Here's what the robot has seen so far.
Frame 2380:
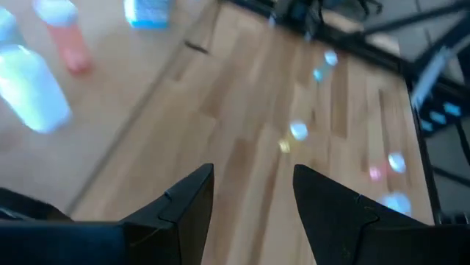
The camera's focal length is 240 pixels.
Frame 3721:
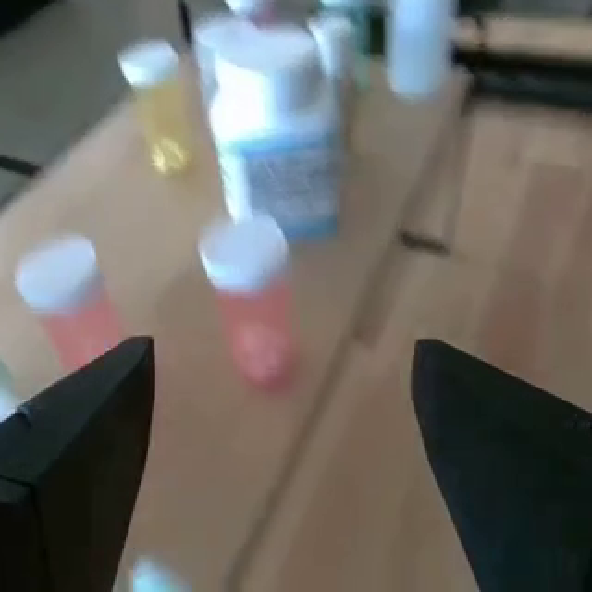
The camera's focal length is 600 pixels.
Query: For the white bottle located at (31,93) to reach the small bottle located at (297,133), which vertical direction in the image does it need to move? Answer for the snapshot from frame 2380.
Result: down
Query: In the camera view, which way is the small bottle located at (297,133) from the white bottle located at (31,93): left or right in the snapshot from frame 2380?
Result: right
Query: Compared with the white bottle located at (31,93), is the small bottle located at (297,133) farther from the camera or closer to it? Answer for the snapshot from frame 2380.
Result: farther
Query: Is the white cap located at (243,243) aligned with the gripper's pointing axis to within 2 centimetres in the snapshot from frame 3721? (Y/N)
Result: Y.
